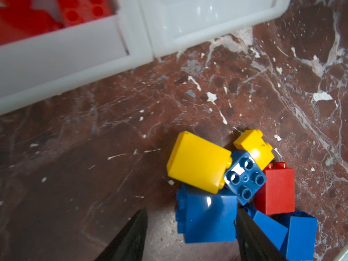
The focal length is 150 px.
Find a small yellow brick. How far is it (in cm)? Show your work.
Location: (254, 145)
Opposite edges: (242, 133), (271, 160)
Size in the image = sqrt((271 - 242)^2 + (160 - 133)^2) = 40 px
Real size: about 3.5 cm
Depth = focal length * real size / size in the image = 150 * 3.5 / 40 = 13.1 cm
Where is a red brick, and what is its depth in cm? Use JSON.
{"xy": [276, 191], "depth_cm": 13.9}
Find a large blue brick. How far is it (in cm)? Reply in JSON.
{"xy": [207, 216], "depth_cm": 10.8}
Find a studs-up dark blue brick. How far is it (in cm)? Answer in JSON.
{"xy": [243, 177], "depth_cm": 12.8}
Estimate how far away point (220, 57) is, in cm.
14.7
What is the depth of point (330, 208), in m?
0.17
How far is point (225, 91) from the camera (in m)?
0.15
